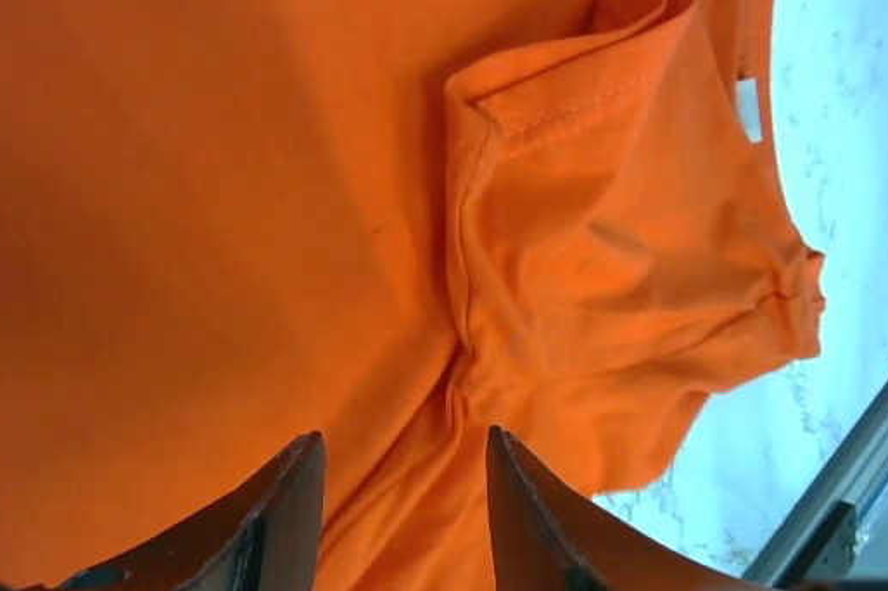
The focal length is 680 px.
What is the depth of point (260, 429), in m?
0.177
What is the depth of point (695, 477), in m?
0.341
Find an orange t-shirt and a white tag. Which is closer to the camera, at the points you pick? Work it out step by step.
Orange t-shirt: pixel (194, 203), depth ≈ 15.3 cm
White tag: pixel (747, 88), depth ≈ 27.1 cm
Depths: 15.3 < 27.1
Closer: orange t-shirt
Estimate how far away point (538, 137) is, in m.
0.194
